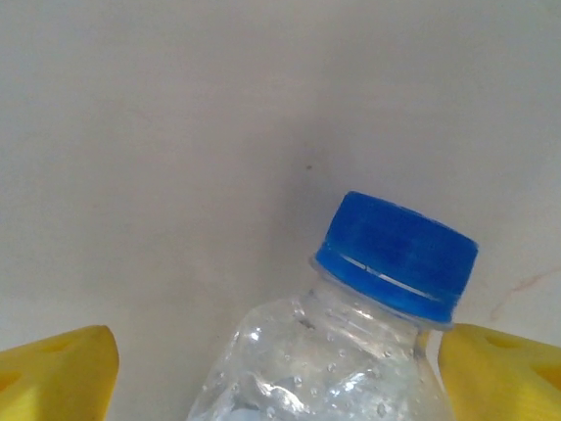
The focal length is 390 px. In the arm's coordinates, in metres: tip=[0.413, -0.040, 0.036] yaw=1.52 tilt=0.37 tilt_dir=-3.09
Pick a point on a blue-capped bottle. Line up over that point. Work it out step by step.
Blue-capped bottle: at (325, 363)
Going straight down, the gripper lands at: (277, 336)
Offset right in the picture ≈ 0.012 m
Offset up in the picture ≈ -0.003 m
Picture right, in the arm's axes = (cos(yaw), sin(yaw)) = (cos(1.52), sin(1.52)) = (0.051, 0.999)
Picture up, in the arm's axes = (-sin(yaw), cos(yaw)) = (-0.999, 0.051)
Move = offset right × picture right + offset up × picture up = 0.012 × (0.051, 0.999) + (-0.003) × (-0.999, 0.051) = (0.004, 0.012) m
Goal = tip + move = (0.413, -0.040) + (0.004, 0.012) = (0.417, -0.028) m
Length of the move = √(0.004² + 0.012²) = 0.013 m
Lined up to begin with (within 0.02 m)? 0.013 < 0.02, so yes
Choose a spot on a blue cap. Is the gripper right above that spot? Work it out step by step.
Blue cap: at (412, 281)
Going straight down, the gripper lands at: (277, 336)
Offset right in the picture ≈ 0.030 m
Offset up in the picture ≈ 0.019 m
Picture right, in the arm's axes = (cos(yaw), sin(yaw)) = (cos(1.52), sin(1.52)) = (0.051, 0.999)
Picture up, in the arm's axes = (-sin(yaw), cos(yaw)) = (-0.999, 0.051)
Move = offset right × picture right + offset up × picture up = 0.030 × (0.051, 0.999) + 0.019 × (-0.999, 0.051) = (-0.017, 0.031) m
Goal = tip + move = (0.413, -0.040) + (-0.017, 0.031) = (0.396, -0.009) m
Length of the move = √((-0.017)² + 0.031²) = 0.035 m
Lined up (within 0.02 m)? 0.035 ≥ 0.02, so no
